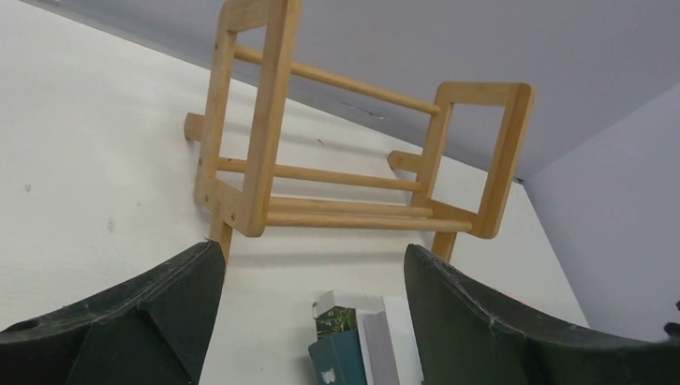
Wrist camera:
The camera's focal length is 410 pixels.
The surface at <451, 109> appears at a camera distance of 60.5 cm.
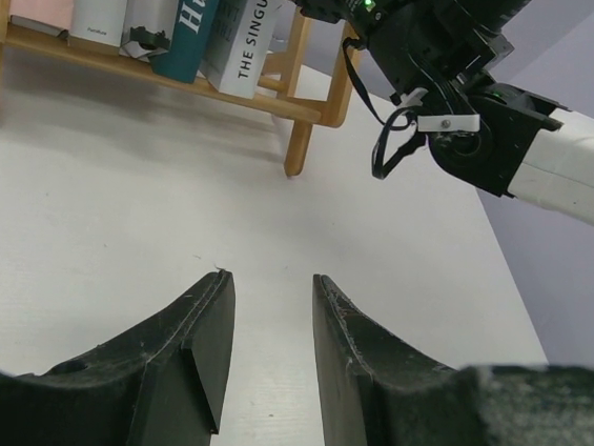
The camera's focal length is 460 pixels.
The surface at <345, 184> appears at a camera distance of 66.7 cm.
